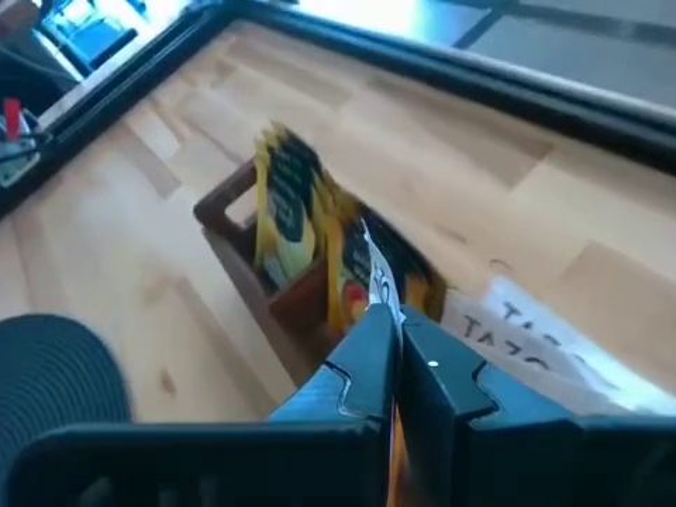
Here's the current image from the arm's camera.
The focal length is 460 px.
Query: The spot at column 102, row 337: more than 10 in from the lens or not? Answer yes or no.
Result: Yes
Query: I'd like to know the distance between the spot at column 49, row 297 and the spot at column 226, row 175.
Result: About 18.5 cm apart.
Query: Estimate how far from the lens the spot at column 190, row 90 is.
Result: About 51.1 cm from the camera.
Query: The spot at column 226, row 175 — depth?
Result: 39.3 cm from the camera.
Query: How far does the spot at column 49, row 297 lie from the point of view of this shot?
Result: About 40.1 cm.
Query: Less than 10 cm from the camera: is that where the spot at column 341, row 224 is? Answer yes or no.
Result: No
